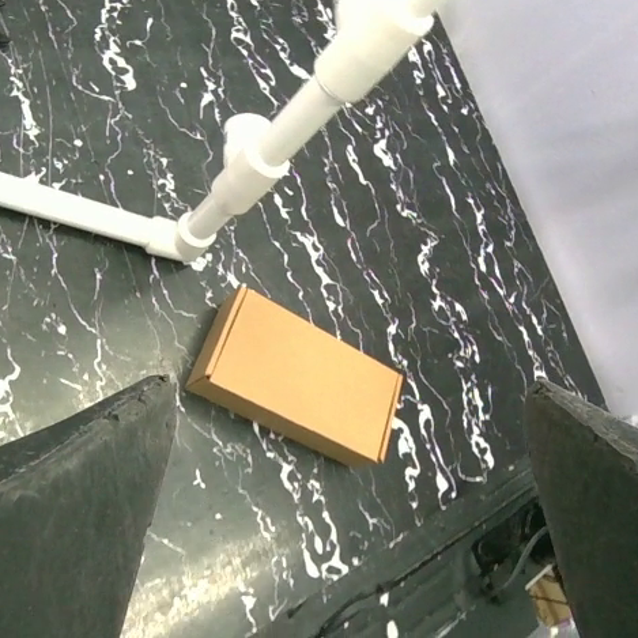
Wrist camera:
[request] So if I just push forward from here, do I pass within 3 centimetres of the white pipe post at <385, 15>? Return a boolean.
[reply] true
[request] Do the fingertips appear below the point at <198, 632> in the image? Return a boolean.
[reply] false
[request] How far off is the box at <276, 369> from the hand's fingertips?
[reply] approximately 36.1 centimetres
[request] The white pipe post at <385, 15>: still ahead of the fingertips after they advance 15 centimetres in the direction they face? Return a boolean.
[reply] true
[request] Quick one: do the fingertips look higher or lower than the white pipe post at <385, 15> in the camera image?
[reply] lower
